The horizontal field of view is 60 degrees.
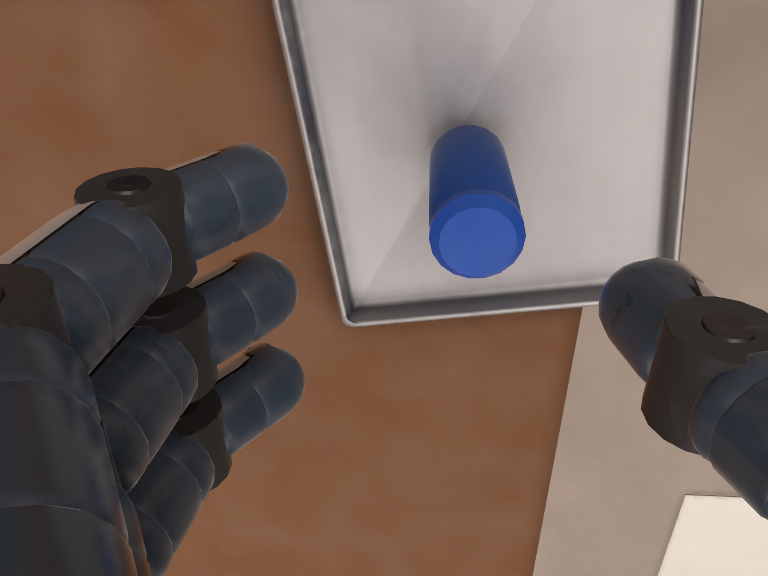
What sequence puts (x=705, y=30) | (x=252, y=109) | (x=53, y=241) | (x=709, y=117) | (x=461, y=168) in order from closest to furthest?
(x=53, y=241), (x=461, y=168), (x=252, y=109), (x=705, y=30), (x=709, y=117)

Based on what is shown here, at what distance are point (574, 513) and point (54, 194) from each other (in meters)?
1.470

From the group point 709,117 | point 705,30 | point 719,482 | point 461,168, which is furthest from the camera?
point 719,482

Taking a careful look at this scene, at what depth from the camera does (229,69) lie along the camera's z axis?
0.764ft

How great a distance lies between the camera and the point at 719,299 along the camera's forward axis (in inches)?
4.51

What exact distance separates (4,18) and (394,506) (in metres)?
0.273

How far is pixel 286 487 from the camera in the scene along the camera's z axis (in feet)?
1.129

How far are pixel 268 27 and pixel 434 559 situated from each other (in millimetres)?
285

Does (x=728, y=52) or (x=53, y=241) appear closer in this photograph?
(x=53, y=241)

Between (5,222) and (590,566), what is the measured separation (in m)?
1.636

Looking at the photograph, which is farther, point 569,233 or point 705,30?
point 705,30

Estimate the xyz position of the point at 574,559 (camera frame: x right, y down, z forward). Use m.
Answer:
(0.454, 0.646, 1.593)

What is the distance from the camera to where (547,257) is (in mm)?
261

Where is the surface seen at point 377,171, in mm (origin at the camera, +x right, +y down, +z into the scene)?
(-2, -43, 246)

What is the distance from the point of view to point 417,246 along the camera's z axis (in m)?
0.262

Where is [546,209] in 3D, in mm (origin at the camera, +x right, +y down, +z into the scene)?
(61, -29, 250)

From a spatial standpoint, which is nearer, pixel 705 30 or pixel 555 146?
pixel 555 146

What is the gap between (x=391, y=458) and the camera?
1.078 ft

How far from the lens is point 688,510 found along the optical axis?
58.06 inches

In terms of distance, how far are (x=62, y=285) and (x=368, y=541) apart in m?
0.315

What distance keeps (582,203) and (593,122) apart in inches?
1.21

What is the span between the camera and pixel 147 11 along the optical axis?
0.224 m

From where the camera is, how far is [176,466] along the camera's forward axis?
117mm
